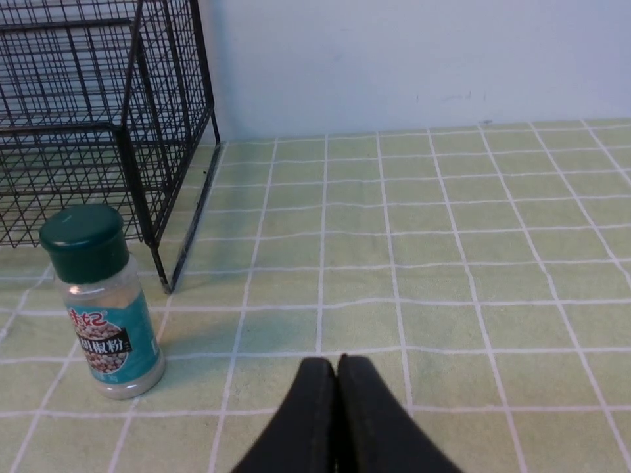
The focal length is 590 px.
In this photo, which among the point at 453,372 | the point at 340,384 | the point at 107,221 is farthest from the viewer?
the point at 453,372

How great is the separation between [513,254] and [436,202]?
0.085 m

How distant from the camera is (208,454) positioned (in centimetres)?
28.9

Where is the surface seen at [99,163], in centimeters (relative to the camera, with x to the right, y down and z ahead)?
(-20.2, -6.9, 56.2)

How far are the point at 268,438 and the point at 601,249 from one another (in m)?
0.384

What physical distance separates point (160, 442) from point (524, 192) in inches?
13.16

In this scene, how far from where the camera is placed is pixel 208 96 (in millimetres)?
552

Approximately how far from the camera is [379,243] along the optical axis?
429 mm

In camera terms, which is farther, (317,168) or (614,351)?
(317,168)

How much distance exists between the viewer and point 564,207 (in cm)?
45.7

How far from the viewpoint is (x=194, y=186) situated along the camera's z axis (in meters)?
0.519

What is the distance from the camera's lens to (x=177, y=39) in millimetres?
477

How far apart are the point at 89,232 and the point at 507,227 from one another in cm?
29.4

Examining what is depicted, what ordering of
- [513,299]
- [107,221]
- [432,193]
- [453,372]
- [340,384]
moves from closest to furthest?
[340,384] → [107,221] → [453,372] → [513,299] → [432,193]

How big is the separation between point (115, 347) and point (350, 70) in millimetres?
362

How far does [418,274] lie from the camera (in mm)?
396

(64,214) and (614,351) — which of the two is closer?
(64,214)

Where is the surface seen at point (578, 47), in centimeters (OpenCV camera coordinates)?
(24.2, -17.4, 55.4)

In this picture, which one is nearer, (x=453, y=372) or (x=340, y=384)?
(x=340, y=384)

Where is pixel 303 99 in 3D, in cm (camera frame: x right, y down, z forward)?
(-1.1, -13.2, 57.8)

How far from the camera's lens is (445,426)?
0.295 meters

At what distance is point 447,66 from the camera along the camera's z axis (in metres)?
0.562

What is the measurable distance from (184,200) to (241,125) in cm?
12.8
